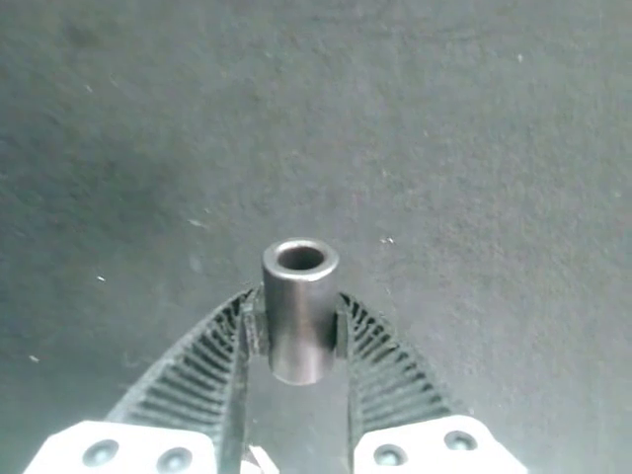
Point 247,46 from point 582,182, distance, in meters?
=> 0.199 m
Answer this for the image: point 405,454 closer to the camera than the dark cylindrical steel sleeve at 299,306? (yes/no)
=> Yes
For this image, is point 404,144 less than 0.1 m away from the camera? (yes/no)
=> No
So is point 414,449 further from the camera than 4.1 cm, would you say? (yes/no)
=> Yes
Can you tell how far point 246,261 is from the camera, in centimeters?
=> 20.7 cm
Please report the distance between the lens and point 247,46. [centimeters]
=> 21.4 cm
